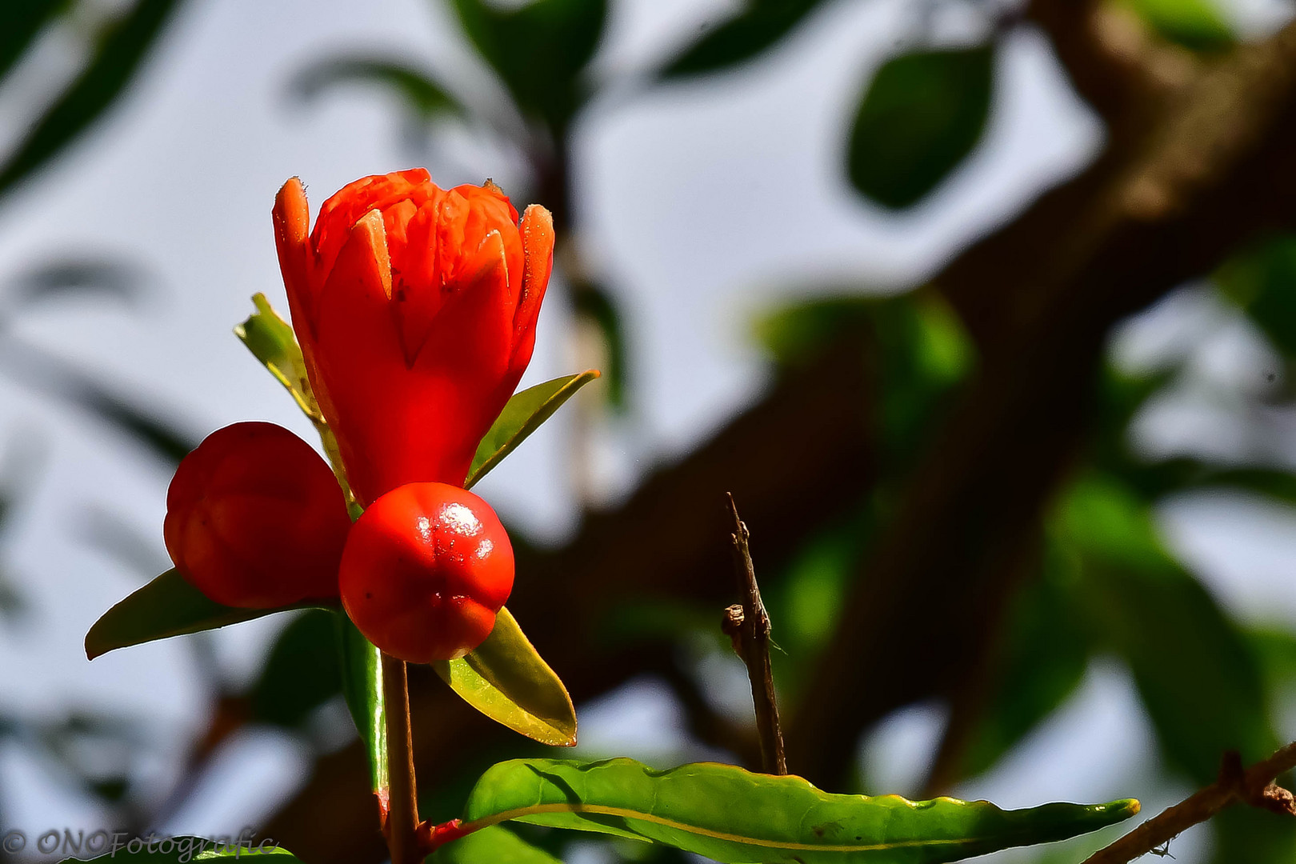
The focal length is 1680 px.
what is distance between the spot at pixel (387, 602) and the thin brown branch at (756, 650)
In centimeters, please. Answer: I'd say 2.7 cm.
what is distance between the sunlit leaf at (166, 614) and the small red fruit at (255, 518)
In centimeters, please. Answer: I'd say 1.3 cm.
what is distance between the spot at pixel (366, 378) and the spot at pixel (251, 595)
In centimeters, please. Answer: I'd say 1.9 cm.
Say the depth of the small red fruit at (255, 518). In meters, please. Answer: Maybe 0.129 m.
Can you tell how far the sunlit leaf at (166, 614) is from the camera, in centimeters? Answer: Its depth is about 13.5 cm.
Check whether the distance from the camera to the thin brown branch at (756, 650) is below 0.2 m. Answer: yes
